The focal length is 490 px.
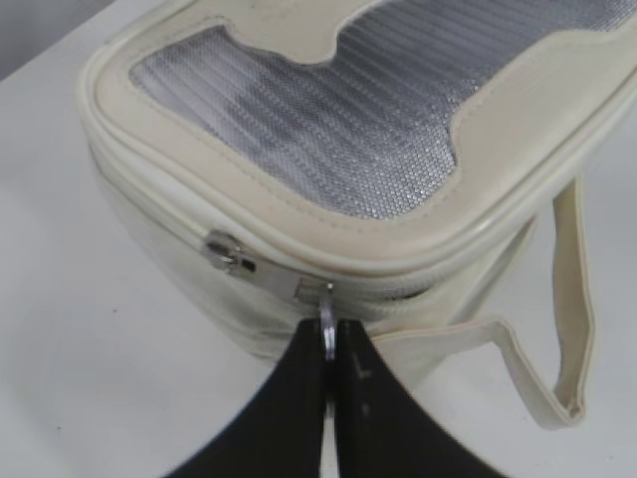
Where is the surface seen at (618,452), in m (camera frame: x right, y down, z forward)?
(0.133, 0.102, 0.219)

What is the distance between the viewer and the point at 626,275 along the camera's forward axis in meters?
0.26

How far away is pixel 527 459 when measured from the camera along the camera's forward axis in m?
0.22

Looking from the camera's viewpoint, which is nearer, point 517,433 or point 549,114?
point 549,114

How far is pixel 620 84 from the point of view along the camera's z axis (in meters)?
0.14

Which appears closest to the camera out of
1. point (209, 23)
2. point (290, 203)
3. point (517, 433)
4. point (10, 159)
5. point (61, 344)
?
point (290, 203)

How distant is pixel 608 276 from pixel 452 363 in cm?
9.7

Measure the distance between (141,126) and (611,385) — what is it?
236 millimetres

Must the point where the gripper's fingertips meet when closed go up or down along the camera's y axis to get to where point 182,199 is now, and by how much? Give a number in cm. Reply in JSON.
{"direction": "up", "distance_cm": 4.2}

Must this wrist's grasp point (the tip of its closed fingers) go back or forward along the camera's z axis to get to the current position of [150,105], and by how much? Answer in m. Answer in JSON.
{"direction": "forward", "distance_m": 0.040}

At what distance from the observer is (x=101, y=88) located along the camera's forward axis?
169 millimetres

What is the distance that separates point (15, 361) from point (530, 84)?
0.954ft

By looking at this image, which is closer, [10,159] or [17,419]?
[17,419]

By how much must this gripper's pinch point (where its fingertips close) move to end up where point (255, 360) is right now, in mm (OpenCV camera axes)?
(-36, 38, 140)

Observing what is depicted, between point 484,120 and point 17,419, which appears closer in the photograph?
point 484,120

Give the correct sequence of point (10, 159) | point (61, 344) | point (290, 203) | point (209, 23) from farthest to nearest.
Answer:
point (10, 159), point (61, 344), point (209, 23), point (290, 203)

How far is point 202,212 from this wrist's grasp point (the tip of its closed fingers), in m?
0.05

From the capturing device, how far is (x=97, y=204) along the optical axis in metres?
0.33

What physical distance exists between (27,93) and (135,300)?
229 mm

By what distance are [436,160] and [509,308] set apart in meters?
0.15

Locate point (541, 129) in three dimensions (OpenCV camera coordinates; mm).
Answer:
(61, -25, 135)

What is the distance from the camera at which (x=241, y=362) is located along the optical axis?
0.854 ft

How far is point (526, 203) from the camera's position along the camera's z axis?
12.7cm

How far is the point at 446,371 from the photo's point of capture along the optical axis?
9.69 inches

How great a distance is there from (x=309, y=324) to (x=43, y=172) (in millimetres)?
314

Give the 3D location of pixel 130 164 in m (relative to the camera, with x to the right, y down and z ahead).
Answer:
(-0.056, -0.017, 0.147)

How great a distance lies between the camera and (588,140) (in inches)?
5.38
